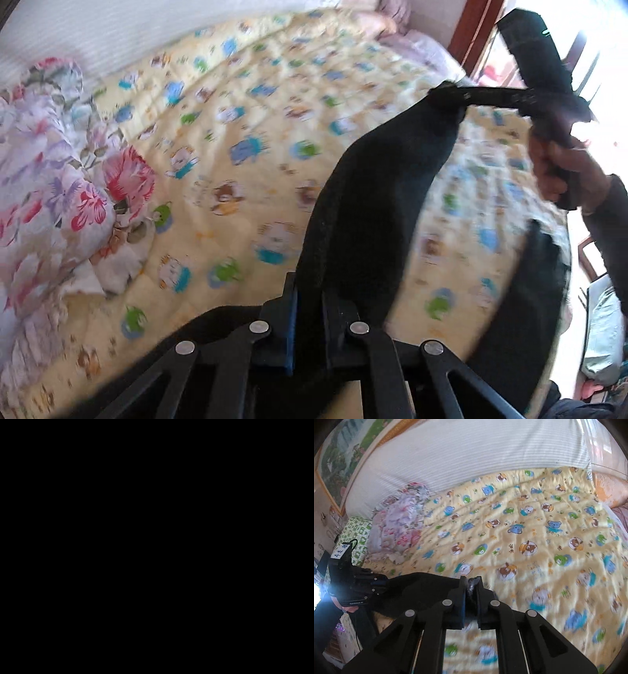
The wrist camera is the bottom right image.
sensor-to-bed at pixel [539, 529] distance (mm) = 193
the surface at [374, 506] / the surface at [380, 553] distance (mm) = 281
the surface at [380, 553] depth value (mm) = 415
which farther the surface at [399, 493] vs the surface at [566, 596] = surface at [399, 493]
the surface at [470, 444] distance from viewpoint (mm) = 279
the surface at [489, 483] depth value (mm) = 321
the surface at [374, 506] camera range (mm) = 473
